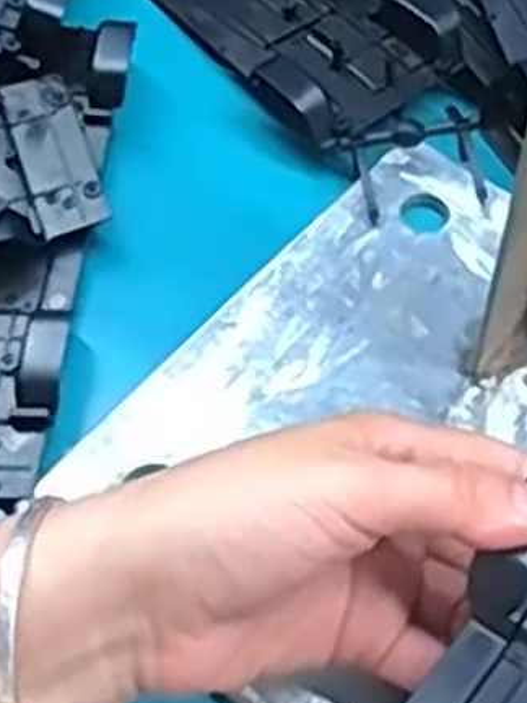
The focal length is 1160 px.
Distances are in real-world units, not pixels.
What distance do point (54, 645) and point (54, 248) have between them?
166mm

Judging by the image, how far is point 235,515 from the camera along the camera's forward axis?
0.27 meters

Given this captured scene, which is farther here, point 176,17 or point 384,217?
point 176,17

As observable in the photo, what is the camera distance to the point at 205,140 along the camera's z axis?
0.44m

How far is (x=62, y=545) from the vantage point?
275 millimetres

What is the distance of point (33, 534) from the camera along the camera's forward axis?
278 millimetres

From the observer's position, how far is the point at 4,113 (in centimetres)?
43.0

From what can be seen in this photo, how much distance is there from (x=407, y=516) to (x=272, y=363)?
0.12 metres

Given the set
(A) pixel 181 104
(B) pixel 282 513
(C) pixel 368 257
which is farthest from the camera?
(A) pixel 181 104

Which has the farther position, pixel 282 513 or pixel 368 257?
pixel 368 257

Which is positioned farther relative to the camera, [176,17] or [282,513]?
[176,17]

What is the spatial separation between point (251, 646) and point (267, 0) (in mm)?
281

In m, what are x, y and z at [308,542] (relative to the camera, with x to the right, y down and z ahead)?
(0.010, 0.041, 0.266)

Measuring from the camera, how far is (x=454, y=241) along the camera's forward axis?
0.41 metres

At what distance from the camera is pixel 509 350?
1.250ft

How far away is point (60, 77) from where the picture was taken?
44.2 centimetres

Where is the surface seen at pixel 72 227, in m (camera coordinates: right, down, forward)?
(-0.066, -0.043, 0.410)

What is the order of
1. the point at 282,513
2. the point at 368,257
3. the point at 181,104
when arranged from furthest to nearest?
the point at 181,104 → the point at 368,257 → the point at 282,513

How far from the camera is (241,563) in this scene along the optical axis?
0.27 metres

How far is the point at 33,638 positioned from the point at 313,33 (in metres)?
0.27

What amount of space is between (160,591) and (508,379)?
154 millimetres

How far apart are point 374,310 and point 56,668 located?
16.5 cm

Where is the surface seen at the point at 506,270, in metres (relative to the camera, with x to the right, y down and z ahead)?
(0.071, -0.023, 0.335)
